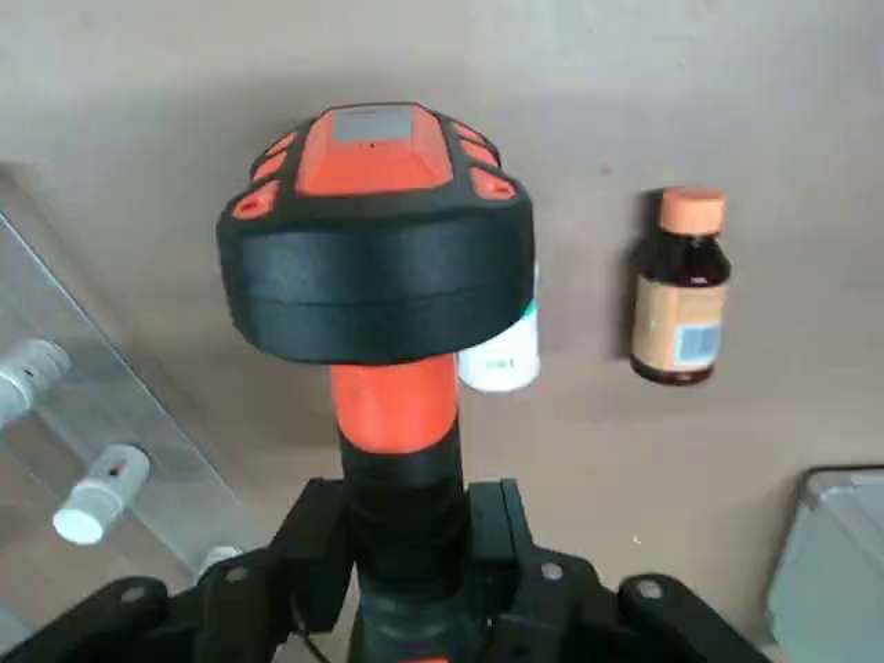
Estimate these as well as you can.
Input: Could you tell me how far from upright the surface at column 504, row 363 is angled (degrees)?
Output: roughly 86°
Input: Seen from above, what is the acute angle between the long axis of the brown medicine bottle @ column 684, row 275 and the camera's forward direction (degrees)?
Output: roughly 1°
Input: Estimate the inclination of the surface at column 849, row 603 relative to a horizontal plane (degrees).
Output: roughly 89°
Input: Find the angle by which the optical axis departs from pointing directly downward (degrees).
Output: roughly 27°
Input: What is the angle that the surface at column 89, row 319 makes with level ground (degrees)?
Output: roughly 0°
